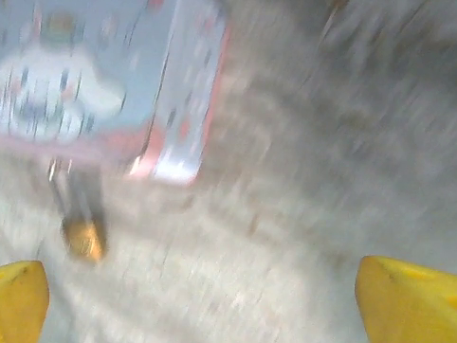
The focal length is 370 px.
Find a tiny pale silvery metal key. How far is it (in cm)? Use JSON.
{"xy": [82, 211], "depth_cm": 28.6}
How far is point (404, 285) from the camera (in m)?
0.074
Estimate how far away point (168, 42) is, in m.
0.189
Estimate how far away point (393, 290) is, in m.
0.078
